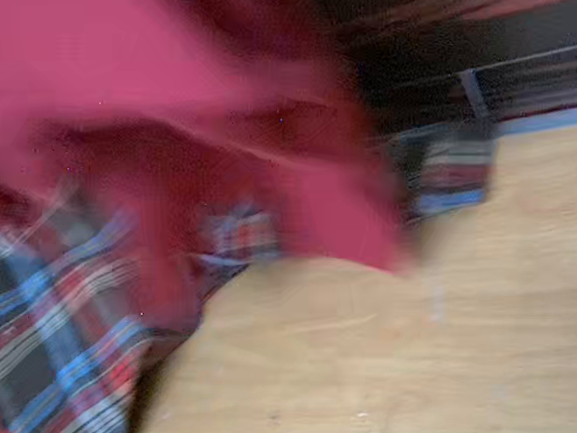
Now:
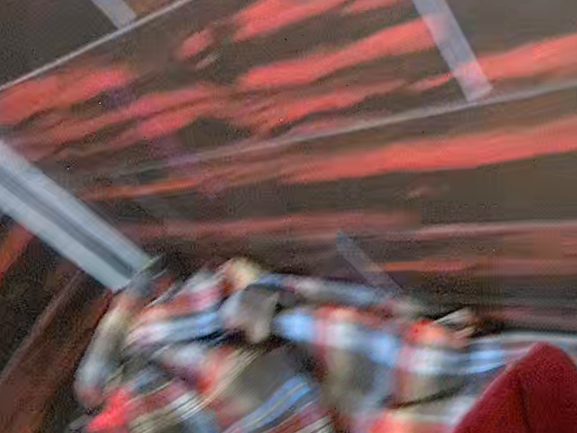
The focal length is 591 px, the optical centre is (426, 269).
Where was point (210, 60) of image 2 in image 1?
out of view
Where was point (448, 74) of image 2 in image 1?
out of view
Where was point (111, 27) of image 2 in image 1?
out of view
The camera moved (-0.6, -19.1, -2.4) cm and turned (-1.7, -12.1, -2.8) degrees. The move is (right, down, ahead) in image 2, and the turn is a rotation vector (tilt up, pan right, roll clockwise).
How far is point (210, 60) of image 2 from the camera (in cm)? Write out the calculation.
Same point in image 1: out of view, so can't triangulate
Depth: about 40.4 cm
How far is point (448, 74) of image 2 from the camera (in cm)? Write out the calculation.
Same point in image 1: out of view, so can't triangulate
Depth: about 33.6 cm
